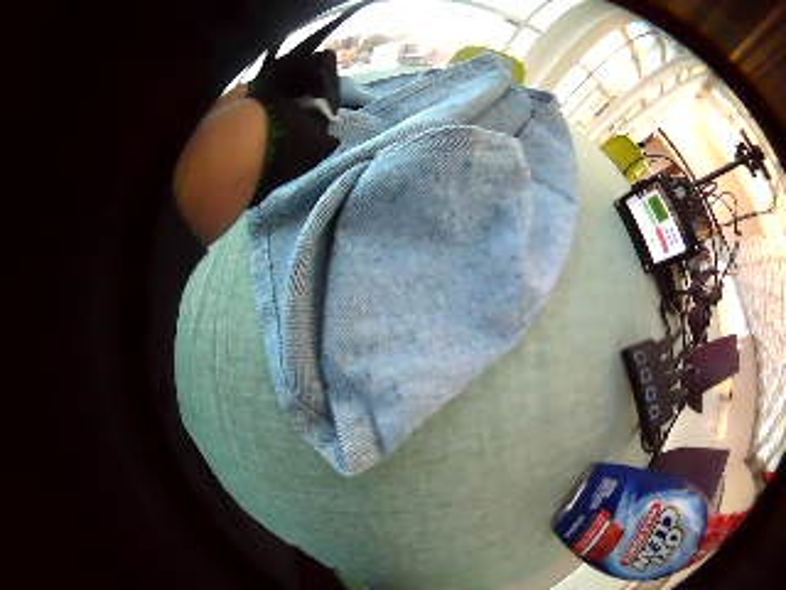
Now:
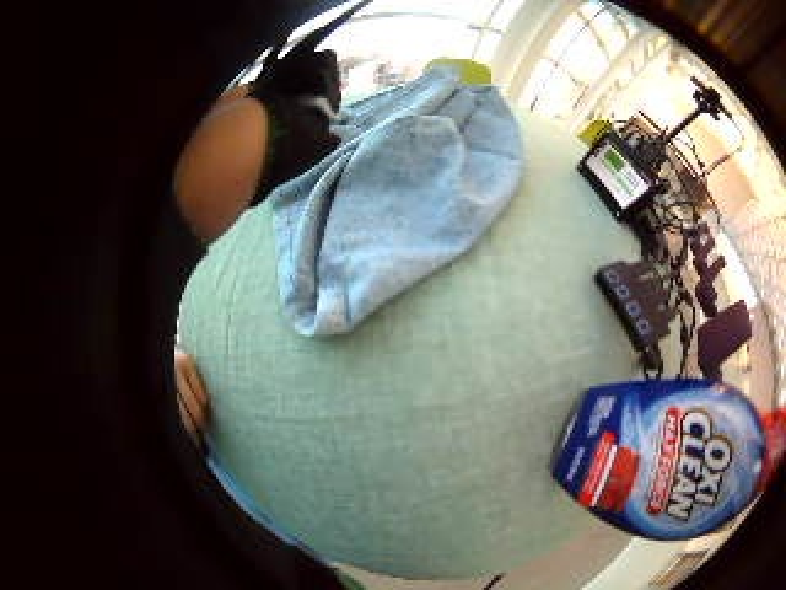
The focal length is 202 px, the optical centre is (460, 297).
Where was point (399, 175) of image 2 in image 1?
[438, 226]
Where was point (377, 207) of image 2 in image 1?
[401, 273]
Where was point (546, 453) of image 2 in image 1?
[551, 514]
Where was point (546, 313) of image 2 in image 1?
[577, 402]
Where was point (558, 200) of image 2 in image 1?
[600, 253]
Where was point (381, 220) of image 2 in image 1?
[409, 296]
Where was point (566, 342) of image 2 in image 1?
[587, 427]
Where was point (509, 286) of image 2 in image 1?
[550, 380]
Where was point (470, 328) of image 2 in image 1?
[508, 431]
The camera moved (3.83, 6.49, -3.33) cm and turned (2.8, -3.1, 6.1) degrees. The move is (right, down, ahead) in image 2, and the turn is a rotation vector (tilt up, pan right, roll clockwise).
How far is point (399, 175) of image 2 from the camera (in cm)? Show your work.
Match in image 1: (438, 226)
Lens distortion: too large to triangulate
Depth by eye ≈ 13.6 cm
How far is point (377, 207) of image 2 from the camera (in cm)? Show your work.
Match in image 1: (401, 273)
Lens distortion: too large to triangulate
Depth by eye ≈ 13.7 cm
